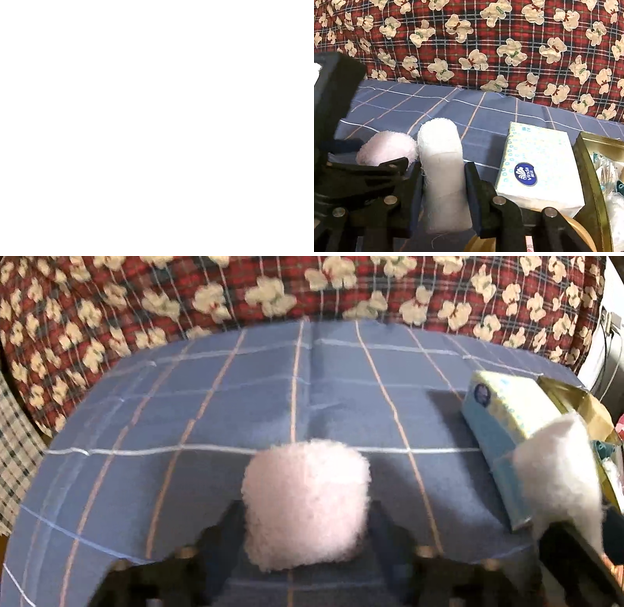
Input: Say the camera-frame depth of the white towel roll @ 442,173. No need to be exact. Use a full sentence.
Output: Along the camera's viewing axis, the white towel roll @ 442,173 is 0.10 m out.
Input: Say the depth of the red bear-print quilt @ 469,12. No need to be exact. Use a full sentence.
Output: Along the camera's viewing axis, the red bear-print quilt @ 469,12 is 0.36 m out.
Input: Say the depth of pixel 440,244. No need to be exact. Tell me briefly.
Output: Along the camera's viewing axis, pixel 440,244 is 0.14 m out.
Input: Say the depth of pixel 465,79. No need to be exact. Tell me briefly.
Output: Along the camera's viewing axis, pixel 465,79 is 0.47 m out.
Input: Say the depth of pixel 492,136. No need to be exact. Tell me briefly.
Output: Along the camera's viewing axis, pixel 492,136 is 0.30 m out.
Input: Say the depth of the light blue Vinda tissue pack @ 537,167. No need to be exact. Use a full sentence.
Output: Along the camera's viewing axis, the light blue Vinda tissue pack @ 537,167 is 0.16 m out.
